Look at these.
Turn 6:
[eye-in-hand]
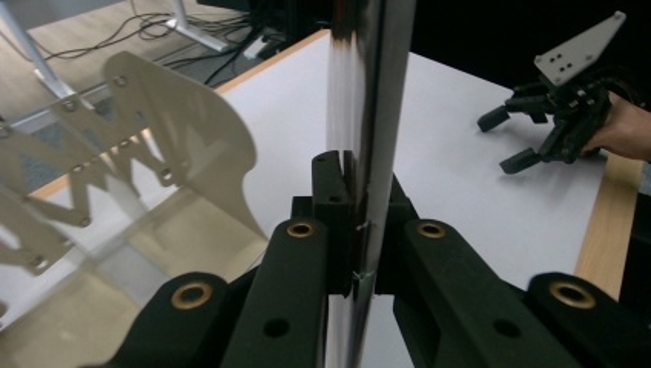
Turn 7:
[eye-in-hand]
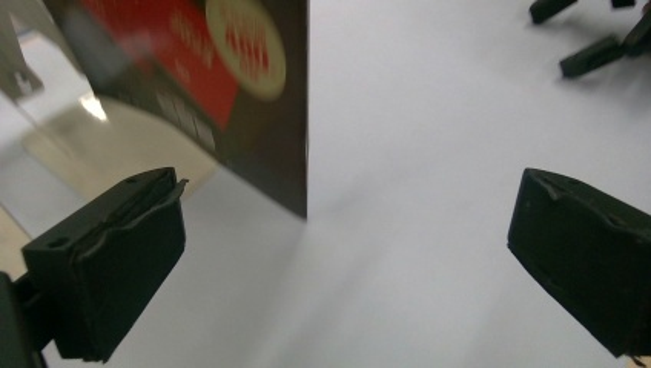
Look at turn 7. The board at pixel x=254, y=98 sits 6.3 in from the camera.
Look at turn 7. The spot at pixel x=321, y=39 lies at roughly 12.7 in from the camera.
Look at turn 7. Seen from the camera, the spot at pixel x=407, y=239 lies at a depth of 8.3 in.
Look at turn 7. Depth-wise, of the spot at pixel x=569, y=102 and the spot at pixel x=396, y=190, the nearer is the spot at pixel x=396, y=190.
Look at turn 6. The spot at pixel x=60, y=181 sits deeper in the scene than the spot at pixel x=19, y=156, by 6.0 in.
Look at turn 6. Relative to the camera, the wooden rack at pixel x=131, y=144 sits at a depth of 12.4 in.
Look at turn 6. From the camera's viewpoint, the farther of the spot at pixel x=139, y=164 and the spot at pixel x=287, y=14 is the spot at pixel x=287, y=14.
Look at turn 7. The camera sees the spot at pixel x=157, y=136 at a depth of 9.8 in.
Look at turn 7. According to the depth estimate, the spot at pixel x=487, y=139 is 10.1 in from the camera.
